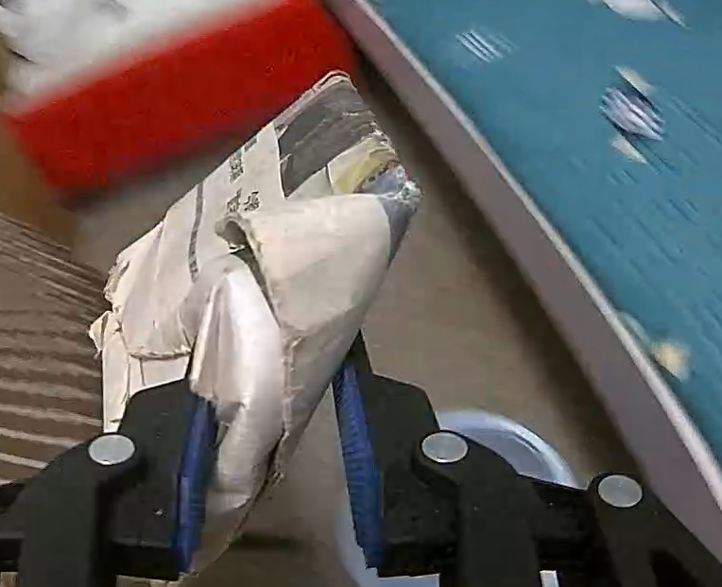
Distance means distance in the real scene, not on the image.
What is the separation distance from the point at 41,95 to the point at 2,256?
3.245ft

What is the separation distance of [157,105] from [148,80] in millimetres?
64

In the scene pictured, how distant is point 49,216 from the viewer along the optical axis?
1.135 m

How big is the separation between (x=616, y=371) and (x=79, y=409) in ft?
1.632

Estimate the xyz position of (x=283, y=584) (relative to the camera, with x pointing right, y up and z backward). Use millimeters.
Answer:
(-99, -439, -790)

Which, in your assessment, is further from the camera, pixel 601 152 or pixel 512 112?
pixel 512 112

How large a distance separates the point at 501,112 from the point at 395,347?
0.459 meters

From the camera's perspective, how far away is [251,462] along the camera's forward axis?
0.301 ft

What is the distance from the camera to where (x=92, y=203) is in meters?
1.338

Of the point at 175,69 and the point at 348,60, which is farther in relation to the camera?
the point at 348,60

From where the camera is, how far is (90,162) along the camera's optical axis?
1.206 metres

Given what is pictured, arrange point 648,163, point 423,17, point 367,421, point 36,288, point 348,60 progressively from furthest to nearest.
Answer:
point 348,60, point 423,17, point 648,163, point 36,288, point 367,421

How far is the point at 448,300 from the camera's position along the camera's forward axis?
3.396ft

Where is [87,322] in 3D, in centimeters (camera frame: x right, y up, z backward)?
(-12.8, -1.7, -25.5)

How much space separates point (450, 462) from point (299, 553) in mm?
828

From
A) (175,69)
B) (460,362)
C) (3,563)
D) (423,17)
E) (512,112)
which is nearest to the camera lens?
(3,563)

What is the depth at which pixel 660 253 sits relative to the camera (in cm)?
52.1

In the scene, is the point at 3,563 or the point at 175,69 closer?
the point at 3,563

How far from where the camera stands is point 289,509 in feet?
2.832

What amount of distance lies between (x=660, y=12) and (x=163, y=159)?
1094 mm

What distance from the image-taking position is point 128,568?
2.58 inches

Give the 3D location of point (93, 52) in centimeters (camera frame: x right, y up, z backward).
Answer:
(-57.3, 51.0, -108.2)

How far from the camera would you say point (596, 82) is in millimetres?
678
